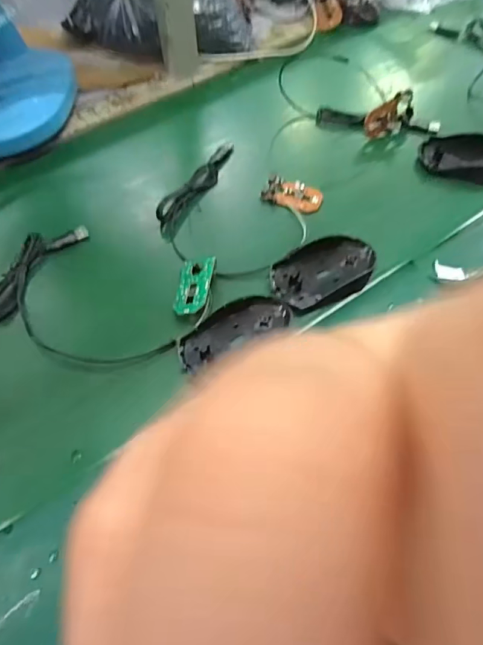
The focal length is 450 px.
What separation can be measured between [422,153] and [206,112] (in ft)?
1.22

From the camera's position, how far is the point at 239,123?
0.76 m

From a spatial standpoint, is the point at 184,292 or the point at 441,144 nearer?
the point at 184,292

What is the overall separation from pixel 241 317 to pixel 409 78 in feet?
1.74

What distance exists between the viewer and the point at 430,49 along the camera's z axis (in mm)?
708

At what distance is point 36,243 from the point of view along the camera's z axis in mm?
482

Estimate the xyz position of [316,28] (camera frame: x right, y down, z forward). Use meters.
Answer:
(0.118, -0.465, 0.701)

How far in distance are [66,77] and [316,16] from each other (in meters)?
0.40

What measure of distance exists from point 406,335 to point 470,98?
0.43 m

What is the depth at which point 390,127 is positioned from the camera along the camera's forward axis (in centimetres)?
57.7

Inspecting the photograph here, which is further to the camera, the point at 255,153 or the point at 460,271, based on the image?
the point at 255,153

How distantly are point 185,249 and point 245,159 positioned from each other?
19.9 centimetres

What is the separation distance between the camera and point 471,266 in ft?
1.52

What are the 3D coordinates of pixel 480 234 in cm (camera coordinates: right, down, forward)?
(24.8, -9.3, 47.1)

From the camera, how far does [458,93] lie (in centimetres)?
63.8

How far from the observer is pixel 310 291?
0.46m

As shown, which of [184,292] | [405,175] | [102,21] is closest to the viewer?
[184,292]

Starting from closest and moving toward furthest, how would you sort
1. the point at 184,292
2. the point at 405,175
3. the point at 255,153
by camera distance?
the point at 184,292
the point at 405,175
the point at 255,153

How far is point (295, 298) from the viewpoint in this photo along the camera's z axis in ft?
1.47

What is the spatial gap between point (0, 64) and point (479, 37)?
0.70 m

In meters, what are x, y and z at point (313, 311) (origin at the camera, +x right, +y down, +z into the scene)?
(0.070, -0.013, 0.439)

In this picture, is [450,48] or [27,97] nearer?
[27,97]

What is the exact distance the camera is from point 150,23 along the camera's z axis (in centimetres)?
61.5
